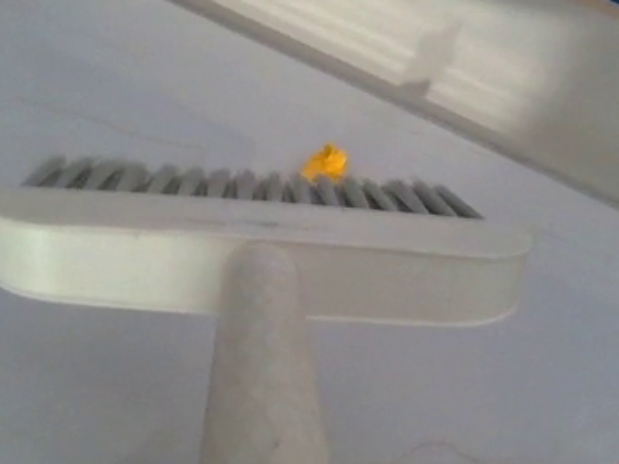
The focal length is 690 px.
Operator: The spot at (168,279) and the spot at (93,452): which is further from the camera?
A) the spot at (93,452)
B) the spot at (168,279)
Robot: A) the spot at (93,452)
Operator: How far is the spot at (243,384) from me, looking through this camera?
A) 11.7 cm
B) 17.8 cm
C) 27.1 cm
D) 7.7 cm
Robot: A) 11.7 cm
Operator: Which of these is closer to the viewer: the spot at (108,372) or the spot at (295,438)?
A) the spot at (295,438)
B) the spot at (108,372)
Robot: A) the spot at (295,438)
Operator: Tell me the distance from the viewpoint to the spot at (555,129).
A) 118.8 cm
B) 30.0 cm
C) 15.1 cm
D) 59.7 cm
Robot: D) 59.7 cm
